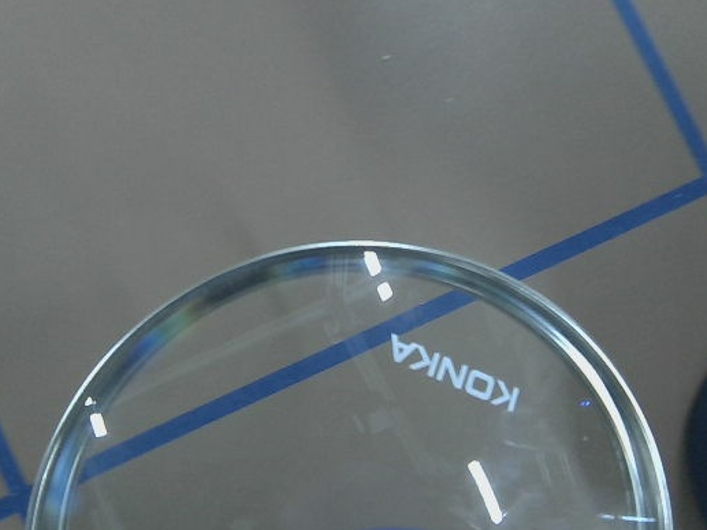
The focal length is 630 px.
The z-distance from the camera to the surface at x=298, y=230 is 0.333 metres.
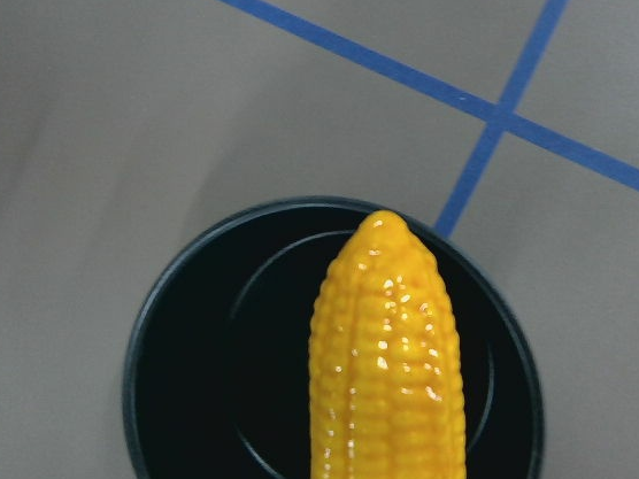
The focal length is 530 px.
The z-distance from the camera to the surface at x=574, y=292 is 0.272 metres.
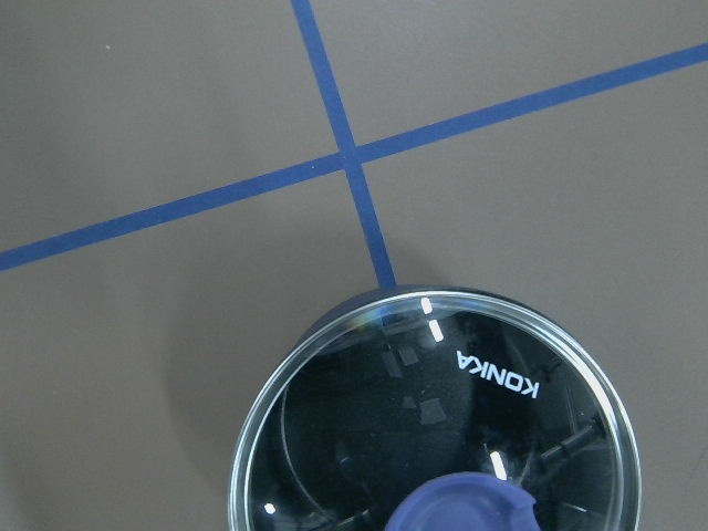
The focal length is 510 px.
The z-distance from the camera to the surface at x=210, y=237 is 0.295 metres.
